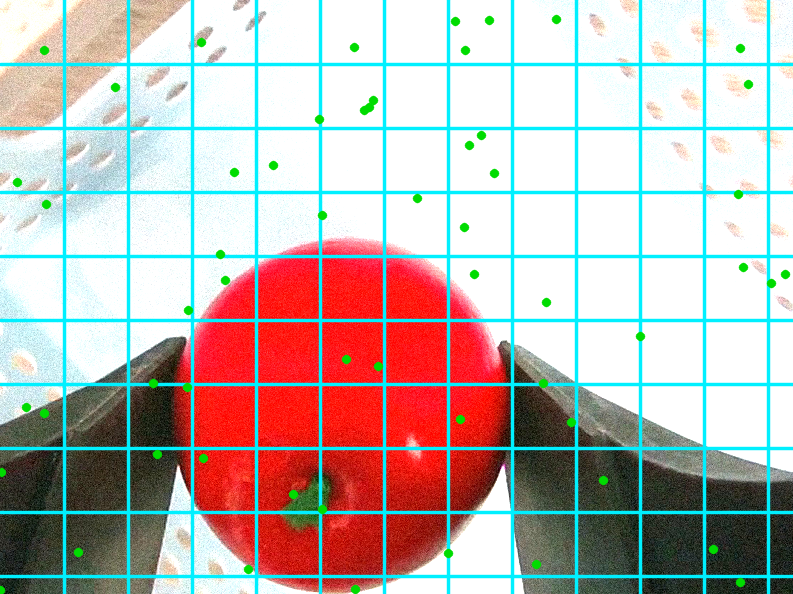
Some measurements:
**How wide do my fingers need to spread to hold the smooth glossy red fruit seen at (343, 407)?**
around 2.7 inches

